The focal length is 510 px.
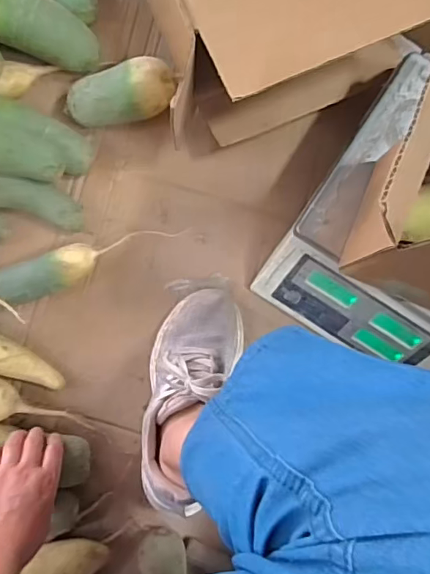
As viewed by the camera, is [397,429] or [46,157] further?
[46,157]

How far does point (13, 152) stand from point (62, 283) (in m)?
0.154

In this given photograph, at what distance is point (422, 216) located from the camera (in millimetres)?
461

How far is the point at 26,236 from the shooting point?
2.003 feet

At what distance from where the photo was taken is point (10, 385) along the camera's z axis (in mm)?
585

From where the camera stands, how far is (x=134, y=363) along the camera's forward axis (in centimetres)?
62.4

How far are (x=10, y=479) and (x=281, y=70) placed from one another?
1.536 feet

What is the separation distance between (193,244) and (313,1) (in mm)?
289

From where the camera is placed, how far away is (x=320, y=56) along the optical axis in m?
0.493

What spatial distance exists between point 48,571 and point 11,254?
355 mm

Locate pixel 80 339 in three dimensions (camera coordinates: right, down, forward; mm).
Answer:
(-164, 63, 616)

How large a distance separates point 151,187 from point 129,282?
4.81 inches

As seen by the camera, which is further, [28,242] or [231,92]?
[28,242]

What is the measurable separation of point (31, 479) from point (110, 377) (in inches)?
6.13

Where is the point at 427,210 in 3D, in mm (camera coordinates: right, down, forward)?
(183, -67, 457)

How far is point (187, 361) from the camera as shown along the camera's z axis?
56.0 cm

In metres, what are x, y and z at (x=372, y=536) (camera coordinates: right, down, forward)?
(0.057, 0.091, 0.193)

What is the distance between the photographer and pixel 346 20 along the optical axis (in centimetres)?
50.4

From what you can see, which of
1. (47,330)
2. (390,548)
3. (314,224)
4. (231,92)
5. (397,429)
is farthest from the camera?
(47,330)

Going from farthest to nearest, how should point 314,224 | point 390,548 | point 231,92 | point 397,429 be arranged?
point 314,224
point 231,92
point 397,429
point 390,548

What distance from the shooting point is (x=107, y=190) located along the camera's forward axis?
634mm

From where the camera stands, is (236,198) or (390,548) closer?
(390,548)

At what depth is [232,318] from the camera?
0.616m
